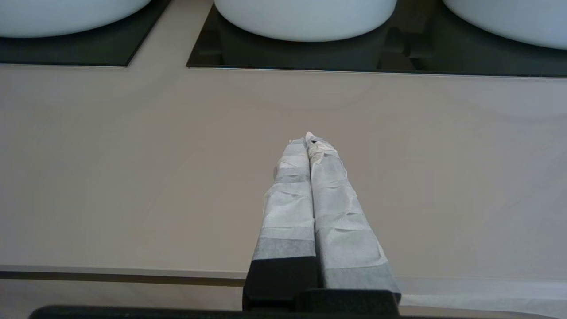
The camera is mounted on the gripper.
What's the range from the camera to the spot at <282, 130>, in cm? Answer: 29.3 centimetres
From the camera's point of view, which is nearer: the spot at <204, 56> or the spot at <73, 202>? Answer: The spot at <73, 202>
Check which of the spot at <182, 13> and the spot at <69, 160> is farther from the camera. Answer: The spot at <182, 13>
Relative to the camera, is the spot at <195, 18> nearer than the spot at <16, 282>? Yes or no? Answer: No
What distance separates the spot at <182, 13> from the spot at <73, 202>, in cm? Answer: 33.9 centimetres
What is the Euclidean distance between the spot at <204, 56> and the spot at <195, 18>, in cm? Answer: 10.8 centimetres
